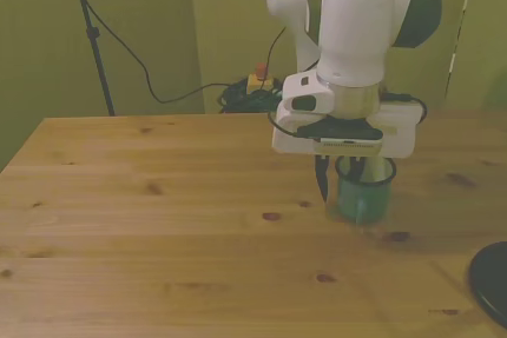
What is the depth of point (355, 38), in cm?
52.9
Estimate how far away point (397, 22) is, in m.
0.601
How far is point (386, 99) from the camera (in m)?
0.613
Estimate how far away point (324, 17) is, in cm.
54.5
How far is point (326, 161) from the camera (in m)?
0.674
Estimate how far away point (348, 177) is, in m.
0.686
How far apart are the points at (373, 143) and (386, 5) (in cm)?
19.7
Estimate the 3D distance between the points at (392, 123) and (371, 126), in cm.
2.6
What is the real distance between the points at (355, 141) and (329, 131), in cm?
4.0
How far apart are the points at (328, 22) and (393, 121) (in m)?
0.168
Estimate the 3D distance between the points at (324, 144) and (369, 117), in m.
0.073
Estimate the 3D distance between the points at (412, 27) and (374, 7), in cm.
11.7
